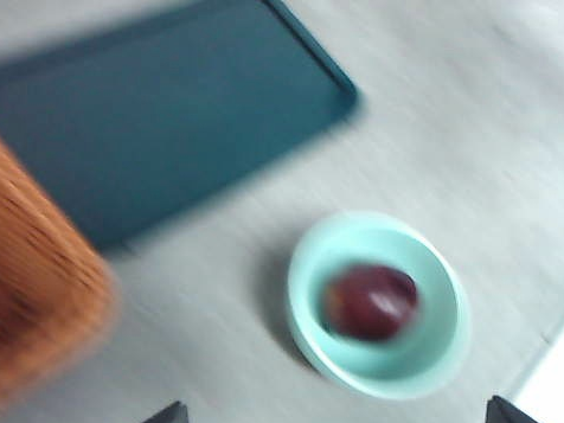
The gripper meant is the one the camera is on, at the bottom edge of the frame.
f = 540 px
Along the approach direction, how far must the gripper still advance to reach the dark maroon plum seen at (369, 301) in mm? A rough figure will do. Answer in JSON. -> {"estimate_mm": 206}
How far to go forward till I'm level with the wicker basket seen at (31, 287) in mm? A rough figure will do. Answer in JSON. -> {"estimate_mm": 169}
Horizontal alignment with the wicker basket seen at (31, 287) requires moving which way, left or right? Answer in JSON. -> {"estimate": "left"}
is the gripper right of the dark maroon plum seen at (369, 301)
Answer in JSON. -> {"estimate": false}
